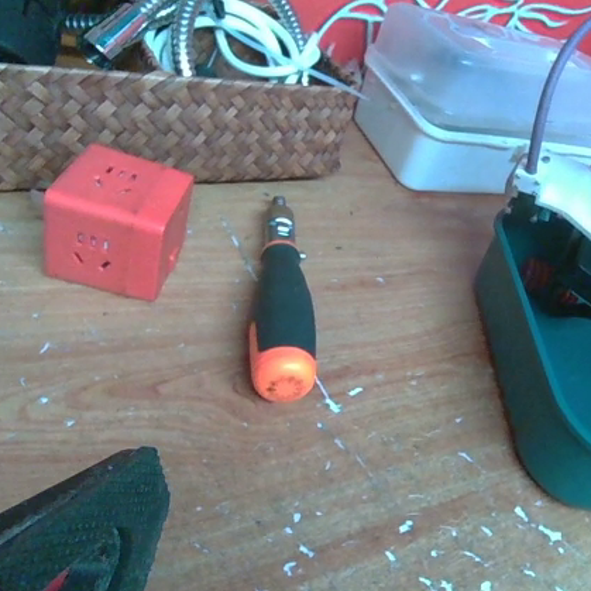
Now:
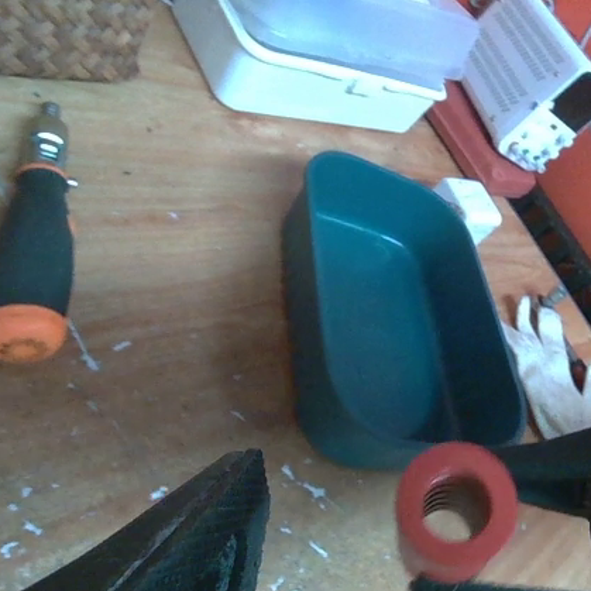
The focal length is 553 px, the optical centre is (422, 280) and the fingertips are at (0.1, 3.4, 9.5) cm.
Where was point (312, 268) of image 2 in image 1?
[520, 310]
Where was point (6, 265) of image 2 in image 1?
[268, 316]
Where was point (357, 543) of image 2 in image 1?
out of view
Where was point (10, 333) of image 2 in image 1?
[276, 372]
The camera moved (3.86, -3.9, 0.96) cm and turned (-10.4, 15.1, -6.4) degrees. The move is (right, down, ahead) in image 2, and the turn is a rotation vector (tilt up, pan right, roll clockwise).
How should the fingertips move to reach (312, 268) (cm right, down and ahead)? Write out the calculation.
Same point in image 1: (520, 310)
Lens distortion: small
Corrected for the turn = (520, 310) rotated by (10.4, -15.1, 6.4) degrees = (375, 212)
Shift in x = 375 - 312 = 63 px
Pixels from centre = 375 - 422 = -47 px
Depth = (focal length * move right - pixels from centre * move ahead) / shift = (553 * 3.86 - (-47) * 0.96) / 63 = (2134.58 - (-45.12)) / 63 = 2179.7 / 63 = 34.6 cm
Right of the camera = (x - centre x) * depth / focal length = (312 - 422) * 34.6 / 553 = -6.9 cm
Down from the camera = (y - centre y) * depth / focal length = (268 - 280) * 34.6 / 553 = -0.8 cm
Offset = (right, down, depth) - fingertips = (-6.9, -0.8, 34.6) - (0.1, 3.4, 9.5) = (-7.0, -4.2, 25.1) cm
Between the fingers? no
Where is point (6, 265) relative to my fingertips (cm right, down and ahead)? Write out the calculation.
Same point in image 1: (268, 316)
Lens distortion: too large to triangulate
Depth by eye ≈ 26.0 cm
Right of the camera ≈ -19.9 cm
Down from the camera ≈ -0.7 cm
Offset = (right, down, depth) - fingertips = (-19.9, -0.7, 26.0) - (0.1, 3.4, 9.5) = (-20.0, -4.1, 16.5) cm
Between the fingers? no
